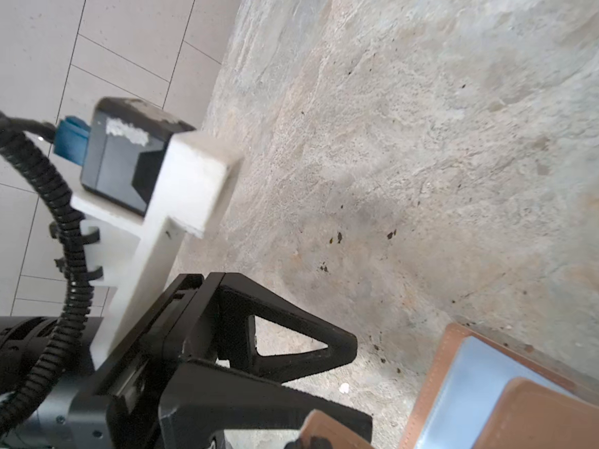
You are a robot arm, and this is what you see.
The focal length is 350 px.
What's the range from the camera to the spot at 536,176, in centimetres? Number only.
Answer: 17.4
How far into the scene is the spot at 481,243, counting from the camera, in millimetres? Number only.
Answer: 185
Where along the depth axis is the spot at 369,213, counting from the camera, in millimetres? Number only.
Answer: 252
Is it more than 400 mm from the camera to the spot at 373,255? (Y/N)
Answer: N
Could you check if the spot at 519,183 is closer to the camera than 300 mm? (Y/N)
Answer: Y
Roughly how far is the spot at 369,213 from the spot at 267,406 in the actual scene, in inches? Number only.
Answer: 6.5
